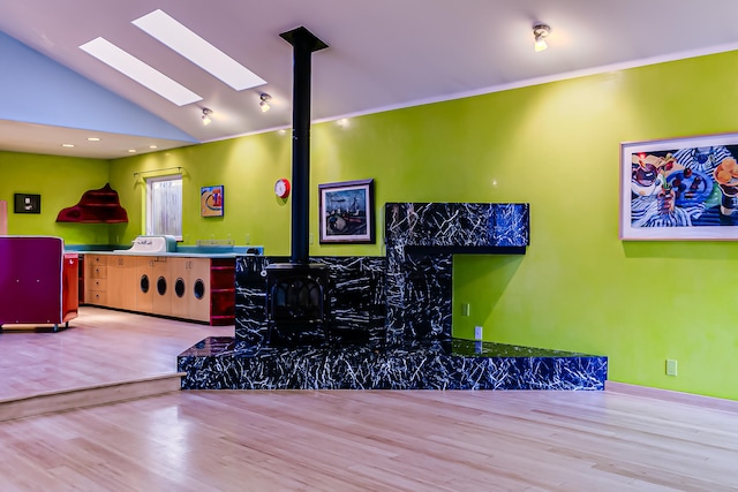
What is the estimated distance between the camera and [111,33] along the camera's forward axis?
5914 millimetres

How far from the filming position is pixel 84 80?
23.5 ft

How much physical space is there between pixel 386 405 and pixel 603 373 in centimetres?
177

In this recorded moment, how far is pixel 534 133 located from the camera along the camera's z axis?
16.5 ft

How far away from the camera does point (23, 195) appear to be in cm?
891

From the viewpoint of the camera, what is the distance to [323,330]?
16.4 ft

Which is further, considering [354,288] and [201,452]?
[354,288]

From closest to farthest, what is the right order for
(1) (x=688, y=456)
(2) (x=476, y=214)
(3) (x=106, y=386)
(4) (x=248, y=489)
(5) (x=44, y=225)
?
(4) (x=248, y=489), (1) (x=688, y=456), (3) (x=106, y=386), (2) (x=476, y=214), (5) (x=44, y=225)

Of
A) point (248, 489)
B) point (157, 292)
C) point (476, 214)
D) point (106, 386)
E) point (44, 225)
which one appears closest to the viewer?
point (248, 489)

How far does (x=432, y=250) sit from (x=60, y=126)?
4.82 meters

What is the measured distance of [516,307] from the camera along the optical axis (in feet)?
16.9

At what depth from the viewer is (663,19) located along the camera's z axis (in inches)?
156

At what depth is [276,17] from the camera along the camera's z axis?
4.95 metres

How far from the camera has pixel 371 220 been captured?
6184 millimetres

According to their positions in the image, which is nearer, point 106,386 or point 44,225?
point 106,386

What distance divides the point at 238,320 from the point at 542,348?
2.67 metres

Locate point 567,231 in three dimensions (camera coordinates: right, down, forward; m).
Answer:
(1.65, -0.12, 4.86)

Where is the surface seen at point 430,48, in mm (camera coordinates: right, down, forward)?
(518, -1655, 4934)

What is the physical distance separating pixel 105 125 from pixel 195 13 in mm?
2827

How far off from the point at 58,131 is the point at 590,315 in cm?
654

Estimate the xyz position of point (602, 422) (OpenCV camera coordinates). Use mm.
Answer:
(1490, 1126, 3750)

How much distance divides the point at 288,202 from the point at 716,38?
459cm

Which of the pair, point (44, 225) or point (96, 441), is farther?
point (44, 225)
